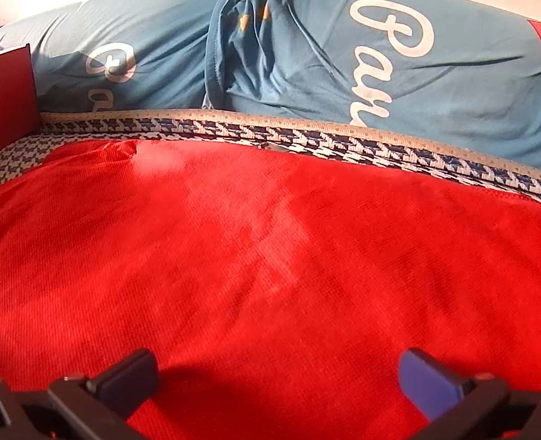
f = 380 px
For this image, is point (281, 345) less than 0.07 metres away from the camera? Format: JSON
=> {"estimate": false}
quick q: point (209, 13) under 0.16 metres from the cam? Format: JSON
=> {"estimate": false}
Checking: how far is point (528, 276) from point (362, 108) in m? Format: JSON
=> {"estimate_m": 0.228}
Would point (528, 276) be more than 0.27 metres from the camera in this shot? Format: JSON
=> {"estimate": false}
Depth reading at point (417, 364) in m? Format: JSON
=> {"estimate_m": 0.116}
